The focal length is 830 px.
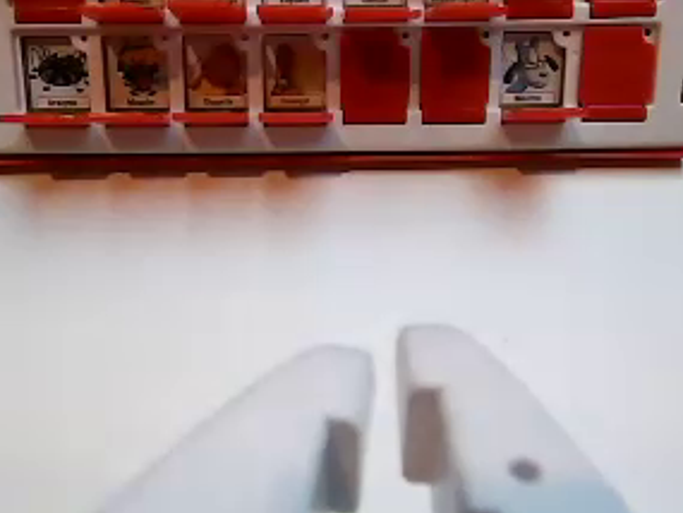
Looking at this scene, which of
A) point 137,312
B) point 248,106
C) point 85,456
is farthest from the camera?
point 248,106

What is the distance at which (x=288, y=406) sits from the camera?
0.09 metres

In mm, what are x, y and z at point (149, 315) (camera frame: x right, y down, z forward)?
(-70, 21, 299)

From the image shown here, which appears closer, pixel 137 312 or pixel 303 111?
pixel 137 312

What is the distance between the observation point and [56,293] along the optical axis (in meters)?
0.30

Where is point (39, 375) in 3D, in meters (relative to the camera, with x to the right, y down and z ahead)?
(-0.105, 0.041, 0.283)

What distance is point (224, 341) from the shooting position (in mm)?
293

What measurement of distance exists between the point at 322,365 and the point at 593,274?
9.31 inches

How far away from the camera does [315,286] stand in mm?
308

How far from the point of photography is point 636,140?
338 mm

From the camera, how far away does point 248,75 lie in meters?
0.33

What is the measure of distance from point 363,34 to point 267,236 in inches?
3.41

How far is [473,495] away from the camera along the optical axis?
0.08m

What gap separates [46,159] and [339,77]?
0.12 metres

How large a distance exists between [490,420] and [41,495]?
0.21 metres

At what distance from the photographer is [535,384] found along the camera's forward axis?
290 mm

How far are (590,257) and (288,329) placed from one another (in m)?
0.12

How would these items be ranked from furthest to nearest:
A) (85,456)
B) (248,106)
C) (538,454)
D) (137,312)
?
(248,106)
(137,312)
(85,456)
(538,454)

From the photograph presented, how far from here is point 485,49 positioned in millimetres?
327

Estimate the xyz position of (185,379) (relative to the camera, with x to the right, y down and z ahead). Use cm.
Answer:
(-5.4, 4.3, 28.4)

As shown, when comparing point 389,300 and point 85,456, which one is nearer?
point 85,456

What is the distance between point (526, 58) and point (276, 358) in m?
0.15

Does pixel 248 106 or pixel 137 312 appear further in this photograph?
pixel 248 106
